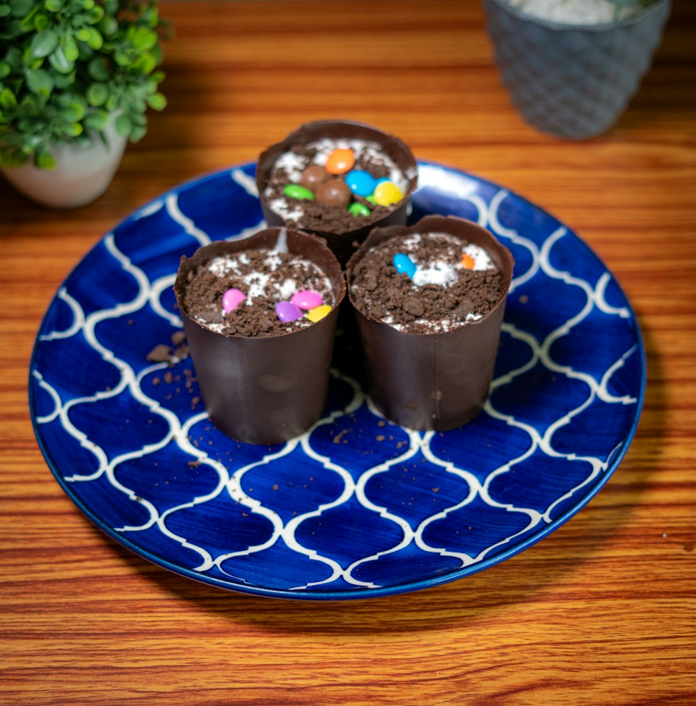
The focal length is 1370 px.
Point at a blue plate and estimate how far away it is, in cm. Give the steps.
Pixel: (351, 455)
Endpoints: (33, 421), (639, 412)
Span in the image = sqrt((639 - 33)^2 + (421 - 412)^2) = 606 px
Real span ≈ 24.7 cm
Depth = focal length * real span / span in the image = 1370 * 24.7 / 606 = 55.8 cm
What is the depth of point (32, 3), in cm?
58.1
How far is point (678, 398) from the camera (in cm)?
58.8
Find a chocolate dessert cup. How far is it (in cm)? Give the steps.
Pixel: (263, 364)
Endpoints: (259, 442), (269, 228)
Span in the image = sqrt((269 - 259)^2 + (442 - 228)^2) = 214 px
Real span ≈ 8.6 cm
Depth = focal length * real span / span in the image = 1370 * 8.6 / 214 = 55.1 cm
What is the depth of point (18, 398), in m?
0.591
